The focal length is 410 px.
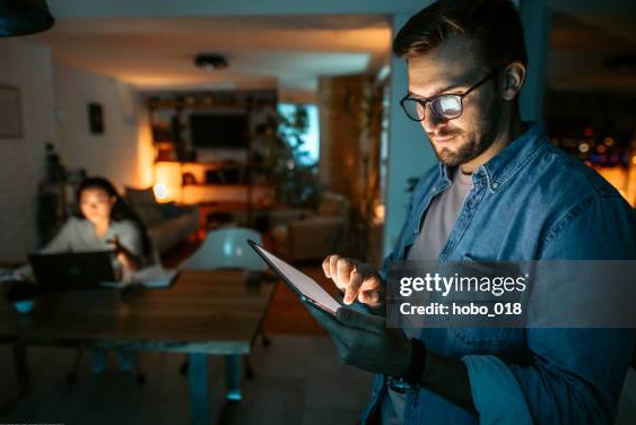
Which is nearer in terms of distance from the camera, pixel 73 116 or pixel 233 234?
pixel 233 234

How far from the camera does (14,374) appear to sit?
2.50 m

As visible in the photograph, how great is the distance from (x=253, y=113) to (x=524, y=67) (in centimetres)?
744

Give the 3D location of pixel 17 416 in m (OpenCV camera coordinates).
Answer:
(-1.55, 1.05, 2.12)

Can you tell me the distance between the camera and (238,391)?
89.7 inches

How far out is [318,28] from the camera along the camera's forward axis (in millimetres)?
3471

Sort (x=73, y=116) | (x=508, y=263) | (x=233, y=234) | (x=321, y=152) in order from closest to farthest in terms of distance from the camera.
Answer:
(x=508, y=263), (x=233, y=234), (x=73, y=116), (x=321, y=152)

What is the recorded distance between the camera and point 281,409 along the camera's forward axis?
2.21 meters

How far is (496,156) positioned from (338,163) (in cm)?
632

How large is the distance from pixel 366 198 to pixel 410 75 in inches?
177

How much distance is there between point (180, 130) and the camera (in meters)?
8.06

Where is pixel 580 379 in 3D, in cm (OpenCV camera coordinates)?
(37, 24, 57)

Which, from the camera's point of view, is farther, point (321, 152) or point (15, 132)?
point (321, 152)

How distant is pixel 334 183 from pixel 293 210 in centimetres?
135

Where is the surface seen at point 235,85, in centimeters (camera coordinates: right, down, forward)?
(-155, -239, 774)

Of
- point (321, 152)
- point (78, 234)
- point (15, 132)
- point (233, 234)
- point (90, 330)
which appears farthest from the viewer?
point (321, 152)

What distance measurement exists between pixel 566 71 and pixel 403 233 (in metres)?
5.54

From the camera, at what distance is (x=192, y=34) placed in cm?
405

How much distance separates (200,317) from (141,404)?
3.01 ft

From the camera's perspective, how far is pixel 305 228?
4935 mm

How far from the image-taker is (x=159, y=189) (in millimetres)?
7354

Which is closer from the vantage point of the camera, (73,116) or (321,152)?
(73,116)

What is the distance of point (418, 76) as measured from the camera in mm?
783
